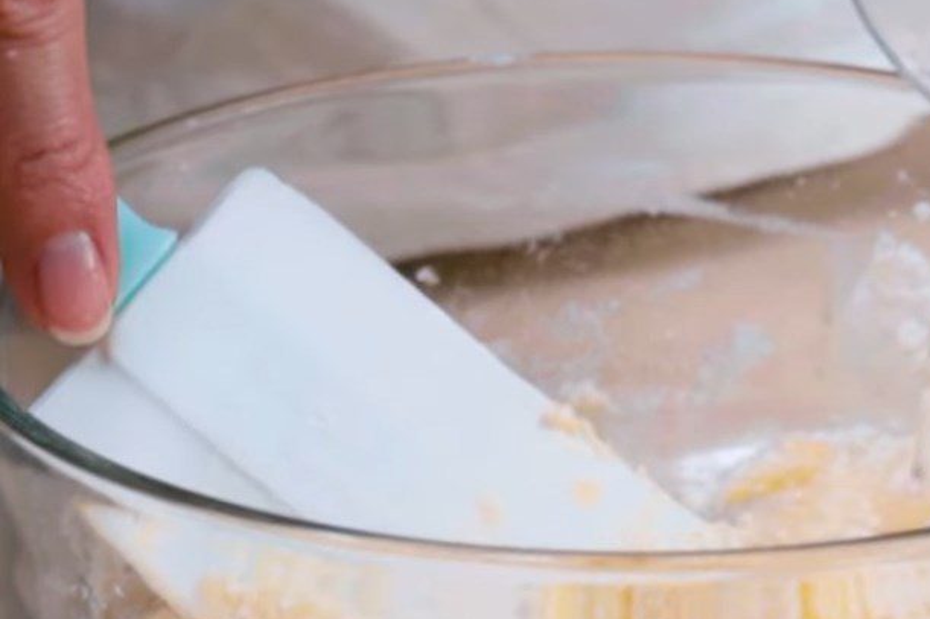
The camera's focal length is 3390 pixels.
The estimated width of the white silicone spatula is 61 mm.
